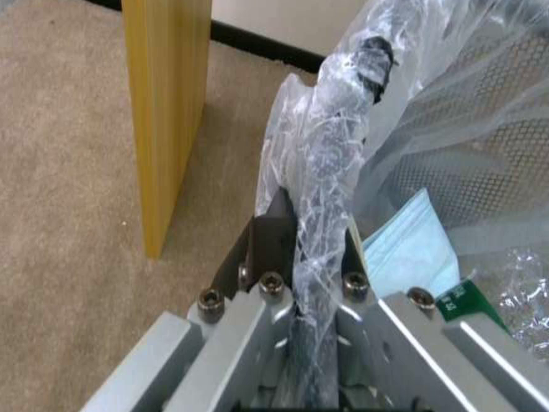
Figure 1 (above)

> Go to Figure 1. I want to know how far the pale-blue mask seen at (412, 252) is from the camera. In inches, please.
Roughly 8.2 inches
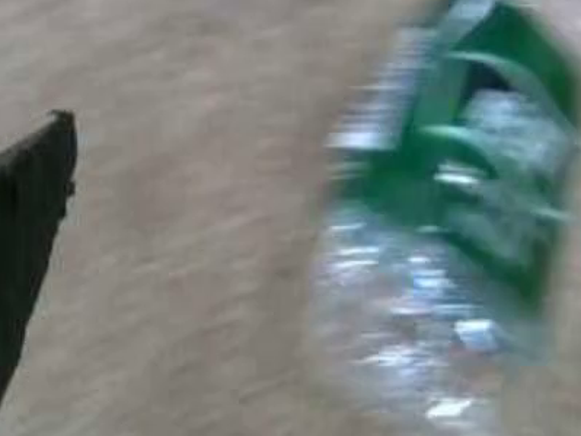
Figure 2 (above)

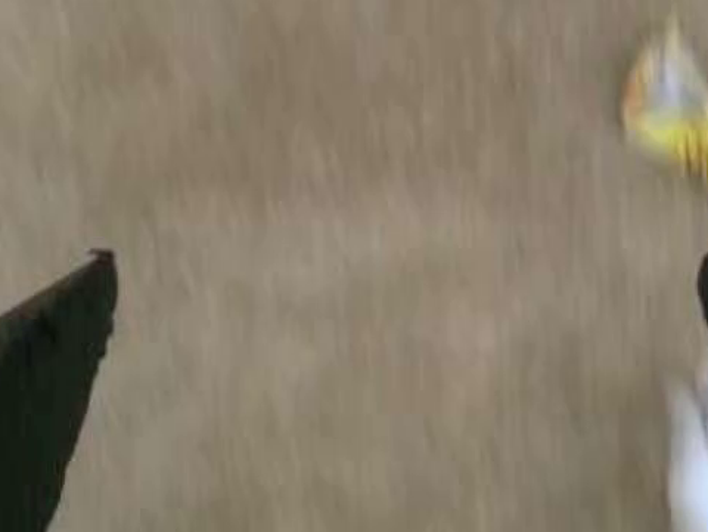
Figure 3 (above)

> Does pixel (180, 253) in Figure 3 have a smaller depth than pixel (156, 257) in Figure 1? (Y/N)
Y
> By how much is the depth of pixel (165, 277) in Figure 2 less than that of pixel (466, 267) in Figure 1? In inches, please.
2.1 inches
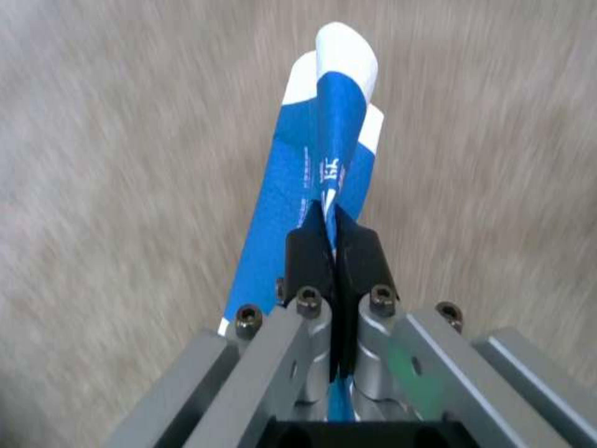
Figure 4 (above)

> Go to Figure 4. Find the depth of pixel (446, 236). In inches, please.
Roughly 8.4 inches
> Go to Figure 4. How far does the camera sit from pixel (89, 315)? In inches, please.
Roughly 9.7 inches
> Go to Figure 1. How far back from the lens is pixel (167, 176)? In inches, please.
Roughly 18.8 inches
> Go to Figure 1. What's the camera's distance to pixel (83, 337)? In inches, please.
Roughly 16.9 inches
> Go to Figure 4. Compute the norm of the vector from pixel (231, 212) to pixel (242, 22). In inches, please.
Roughly 5.5 inches
